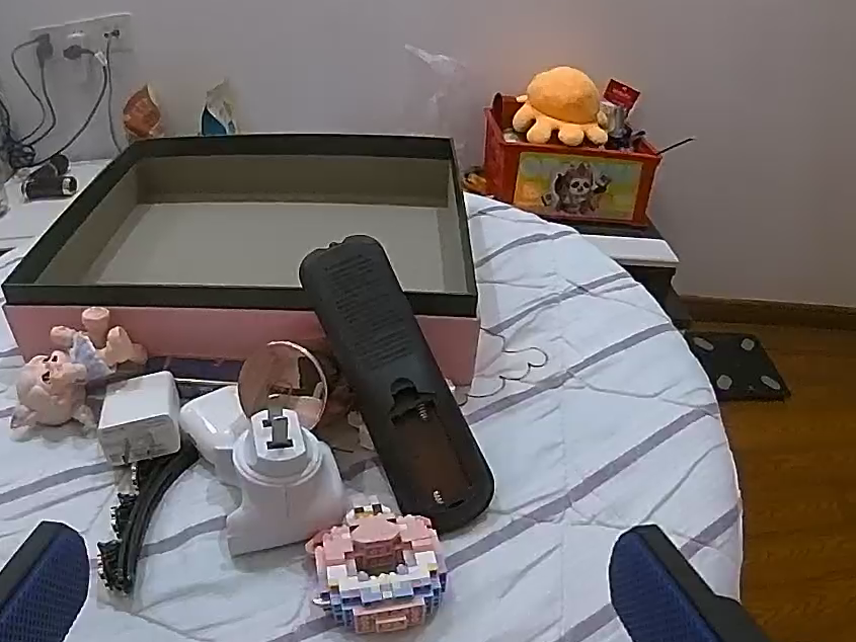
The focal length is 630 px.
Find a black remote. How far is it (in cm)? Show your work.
Position in the image: (426, 448)
Endpoints: (329, 247), (462, 526)
Span in the image = √((462 − 329)² + (526 − 247)²) = 309 px
Actual span ≈ 15.1 cm
Depth = focal length × actual span ÷ span in the image = 630 × 15.1 ÷ 309 = 30.8 cm
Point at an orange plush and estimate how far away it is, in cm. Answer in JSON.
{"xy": [561, 100], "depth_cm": 106.1}
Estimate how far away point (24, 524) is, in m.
0.273
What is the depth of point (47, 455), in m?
0.309
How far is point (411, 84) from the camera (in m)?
1.180
